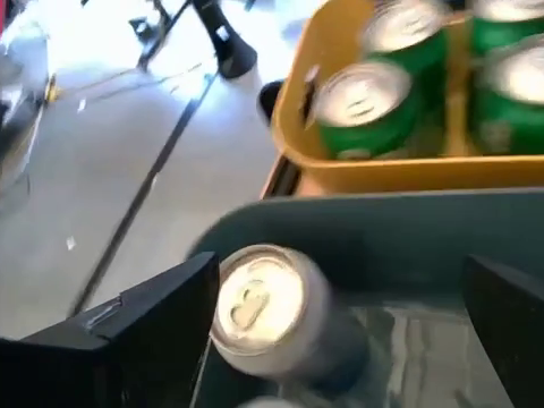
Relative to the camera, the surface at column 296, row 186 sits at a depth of 350 millimeters.
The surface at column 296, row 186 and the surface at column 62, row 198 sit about 2190 millimeters from each other.
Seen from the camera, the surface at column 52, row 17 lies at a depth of 3934 millimeters.
